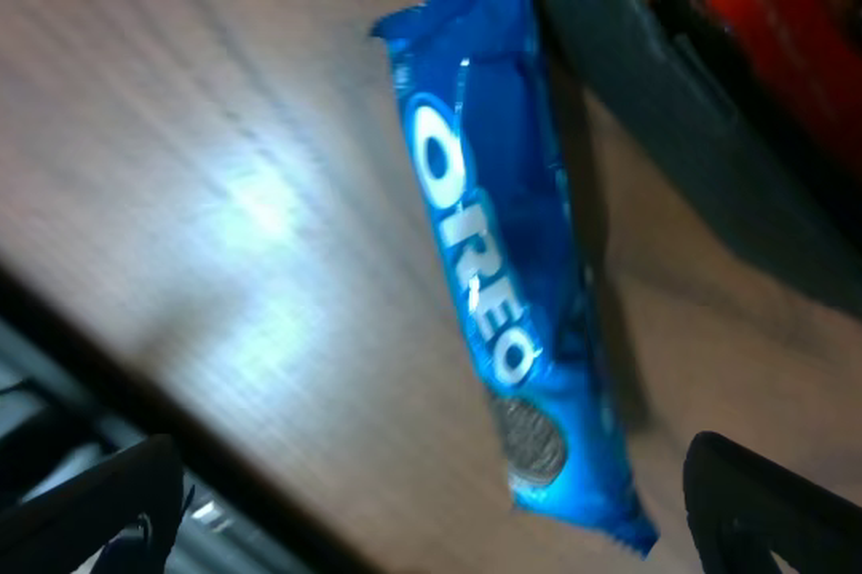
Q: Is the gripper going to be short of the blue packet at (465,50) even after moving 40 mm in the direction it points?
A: yes
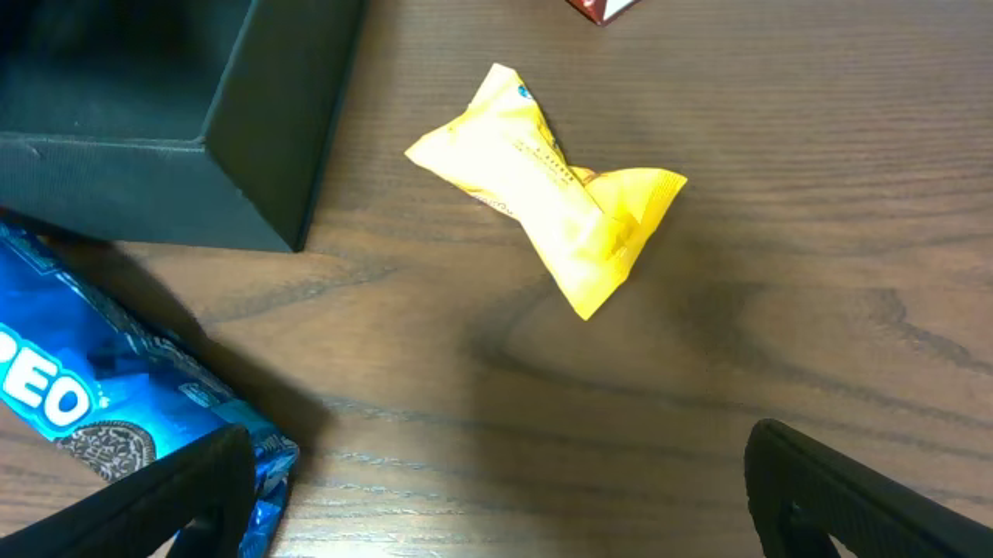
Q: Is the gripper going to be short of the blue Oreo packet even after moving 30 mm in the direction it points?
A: yes
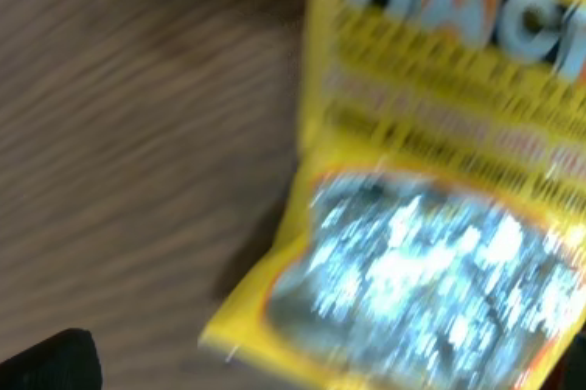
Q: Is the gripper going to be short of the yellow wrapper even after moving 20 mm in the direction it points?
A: yes
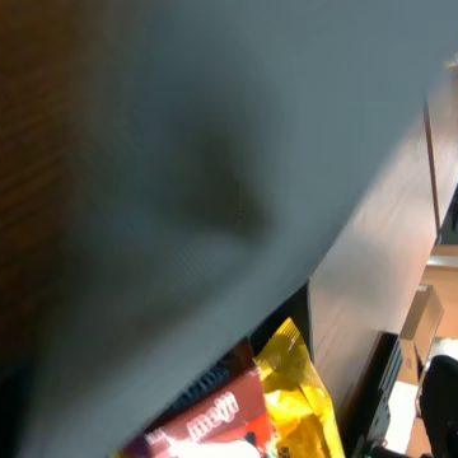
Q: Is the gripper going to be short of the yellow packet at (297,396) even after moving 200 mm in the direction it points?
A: no
